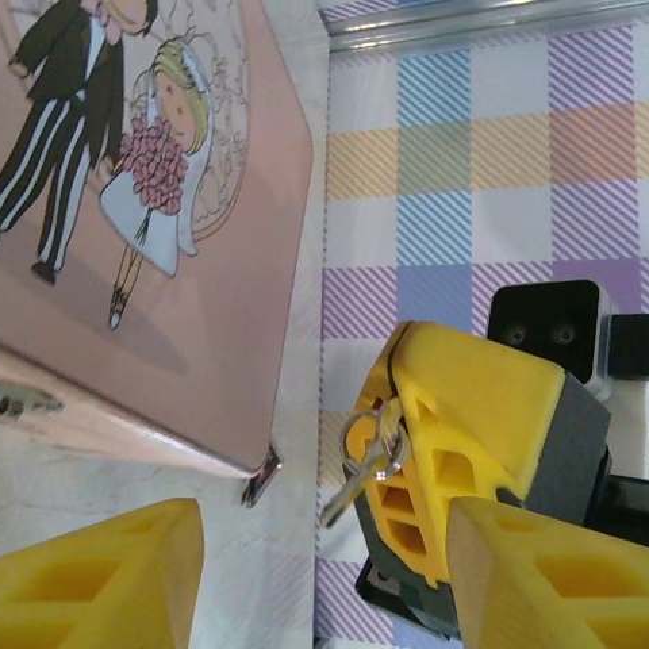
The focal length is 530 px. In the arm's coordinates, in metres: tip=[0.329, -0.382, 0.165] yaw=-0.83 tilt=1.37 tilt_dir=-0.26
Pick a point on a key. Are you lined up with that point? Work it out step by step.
Key: at (361, 473)
Going straight down, the gripper lands at: (46, 509)
Gap right in the picture ~ 0.037 m
Gap up in the picture ~ 0.003 m
Picture right, in the arm's axes = (cos(yaw), sin(yaw)) = (cos(-0.83), sin(-0.83)) = (0.675, -0.738)
Picture up, in the arm's axes = (-sin(yaw), cos(yaw)) = (0.738, 0.675)
Move = gap right * picture right + gap up * picture up = 0.037 * (0.675, -0.738) + 0.003 * (0.738, 0.675) = (0.027, -0.025) m
Target = tip + move = (0.329, -0.382) + (0.027, -0.025) = (0.356, -0.407) m
Length of the move = sqrt(0.027**2 + (-0.025)**2) = 0.037 m
Lined up (within 0.02 m)? 0.037 >= 0.02, so no
